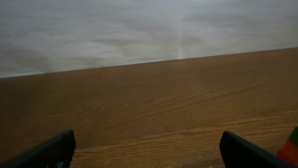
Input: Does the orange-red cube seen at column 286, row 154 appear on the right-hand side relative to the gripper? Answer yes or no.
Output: Yes.
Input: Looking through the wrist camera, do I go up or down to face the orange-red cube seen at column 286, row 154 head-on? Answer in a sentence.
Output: That's a move down.
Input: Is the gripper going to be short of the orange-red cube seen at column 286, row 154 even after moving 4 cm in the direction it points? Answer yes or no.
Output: Yes.
